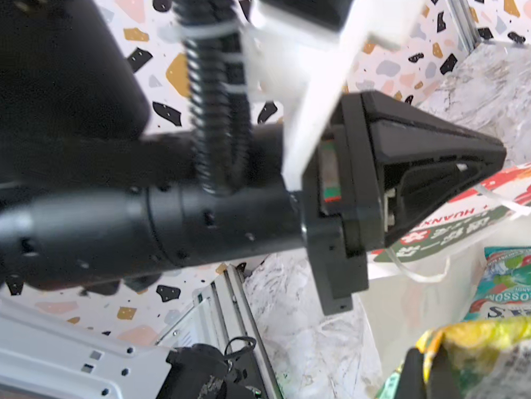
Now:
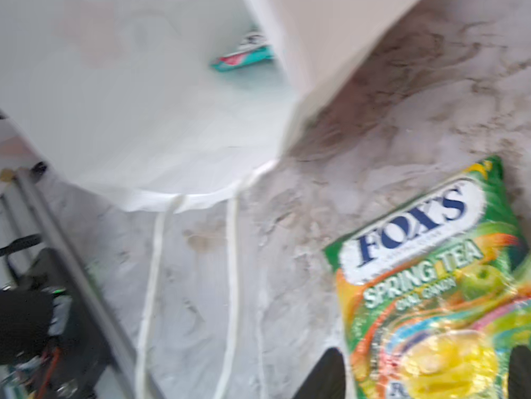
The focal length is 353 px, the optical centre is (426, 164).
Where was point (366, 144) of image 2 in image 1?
hidden
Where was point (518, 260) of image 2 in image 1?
out of view
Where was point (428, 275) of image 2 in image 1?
out of view
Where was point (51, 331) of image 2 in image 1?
out of view
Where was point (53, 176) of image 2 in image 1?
[257, 282]
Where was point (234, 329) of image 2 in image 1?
out of view
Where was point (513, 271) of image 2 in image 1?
out of view
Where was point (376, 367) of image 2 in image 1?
out of view
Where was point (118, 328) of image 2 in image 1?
out of view
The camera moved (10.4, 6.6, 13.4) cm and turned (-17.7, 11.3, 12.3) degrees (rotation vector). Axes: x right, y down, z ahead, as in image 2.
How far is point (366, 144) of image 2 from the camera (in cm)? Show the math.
Same point in image 1: hidden, so can't triangulate
Depth by eye ≈ 28.9 cm
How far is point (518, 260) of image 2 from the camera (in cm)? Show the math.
Same point in image 1: out of view, so can't triangulate
Depth by eye ≈ 19.0 cm
